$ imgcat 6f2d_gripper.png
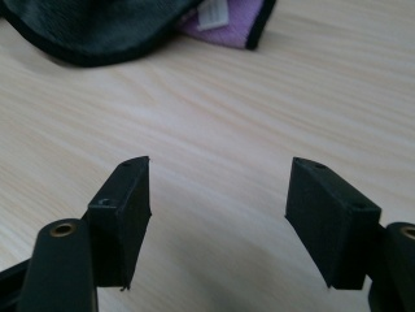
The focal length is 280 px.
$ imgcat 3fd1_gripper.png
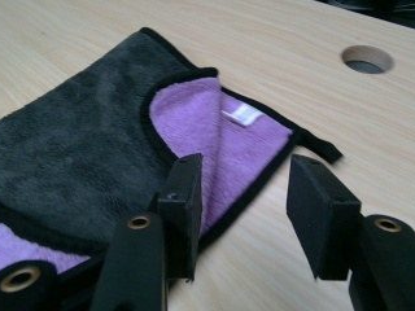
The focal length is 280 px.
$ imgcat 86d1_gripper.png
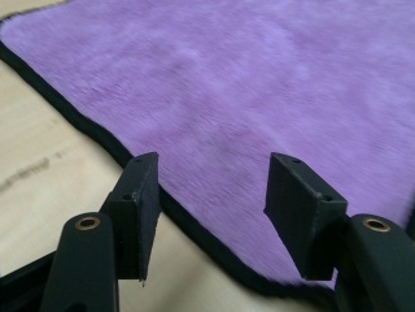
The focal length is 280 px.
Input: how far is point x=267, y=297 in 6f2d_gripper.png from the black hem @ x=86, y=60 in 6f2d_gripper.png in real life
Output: Around 175 mm
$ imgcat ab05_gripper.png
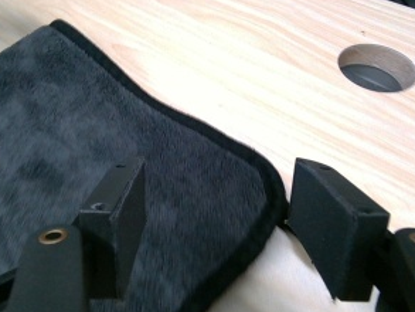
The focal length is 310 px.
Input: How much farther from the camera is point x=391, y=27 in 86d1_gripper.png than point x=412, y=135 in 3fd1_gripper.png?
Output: 82 mm
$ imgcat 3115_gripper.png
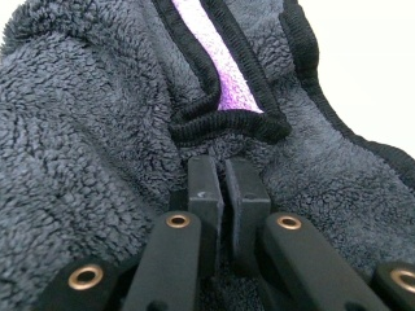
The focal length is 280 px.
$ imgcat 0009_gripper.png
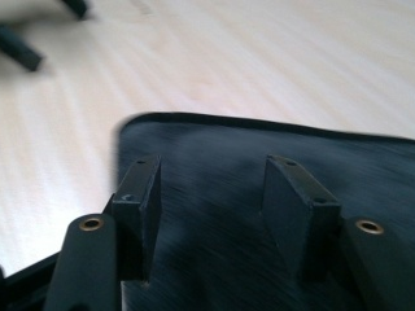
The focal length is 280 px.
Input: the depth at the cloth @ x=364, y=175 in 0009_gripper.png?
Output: Around 187 mm
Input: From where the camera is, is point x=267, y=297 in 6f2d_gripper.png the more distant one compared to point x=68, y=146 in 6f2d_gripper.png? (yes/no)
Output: No
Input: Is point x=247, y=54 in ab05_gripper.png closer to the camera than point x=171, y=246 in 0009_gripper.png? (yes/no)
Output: No
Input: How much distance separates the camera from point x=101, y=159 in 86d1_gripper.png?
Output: Around 161 mm
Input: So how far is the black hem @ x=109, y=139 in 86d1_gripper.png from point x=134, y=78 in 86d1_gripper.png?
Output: Around 56 mm
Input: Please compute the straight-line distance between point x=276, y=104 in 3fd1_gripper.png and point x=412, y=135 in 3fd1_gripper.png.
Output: Around 108 mm
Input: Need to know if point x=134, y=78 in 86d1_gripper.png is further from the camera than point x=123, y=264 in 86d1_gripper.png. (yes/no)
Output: Yes
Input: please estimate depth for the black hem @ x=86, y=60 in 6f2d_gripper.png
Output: Around 184 mm
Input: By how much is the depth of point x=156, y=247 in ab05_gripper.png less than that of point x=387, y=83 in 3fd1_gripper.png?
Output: 116 mm
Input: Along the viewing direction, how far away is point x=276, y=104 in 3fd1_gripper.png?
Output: Around 242 mm
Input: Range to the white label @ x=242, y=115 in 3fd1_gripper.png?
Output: Around 227 mm
